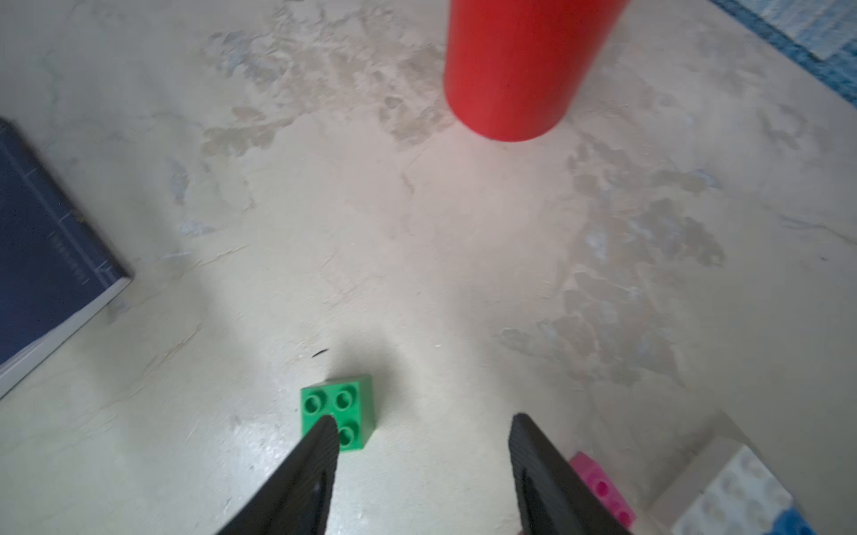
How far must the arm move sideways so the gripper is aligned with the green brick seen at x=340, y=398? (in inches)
1.8 in left
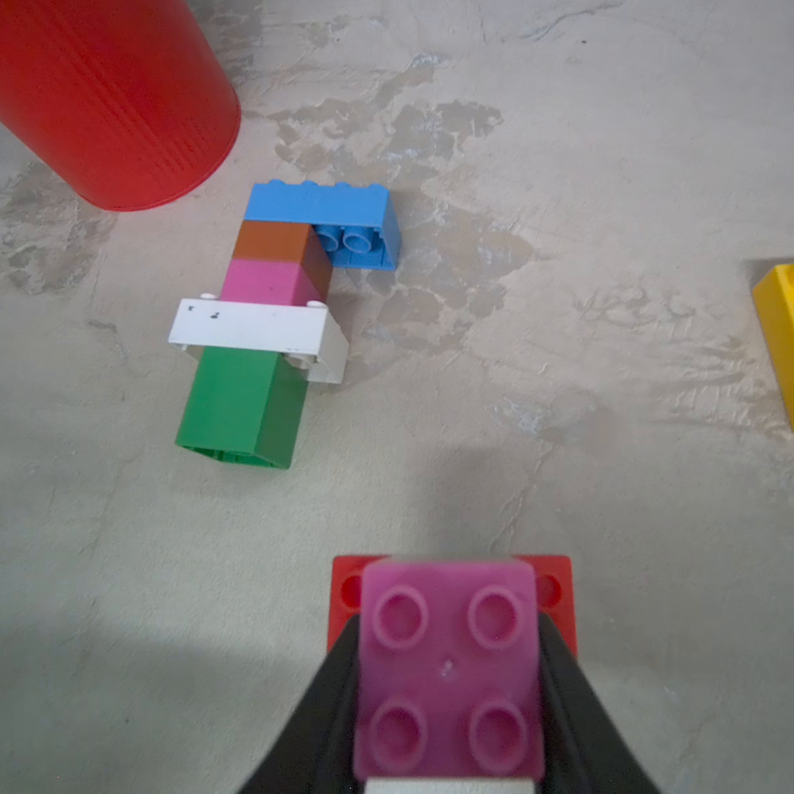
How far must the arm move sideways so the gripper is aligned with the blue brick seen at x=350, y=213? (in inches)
1.8 in left
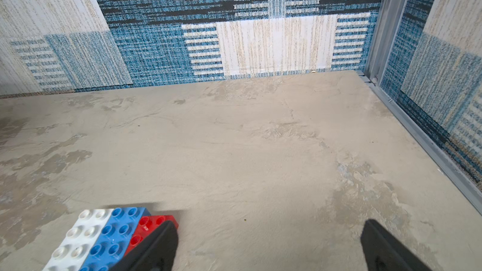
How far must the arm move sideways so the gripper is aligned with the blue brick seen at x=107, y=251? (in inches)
5.6 in left
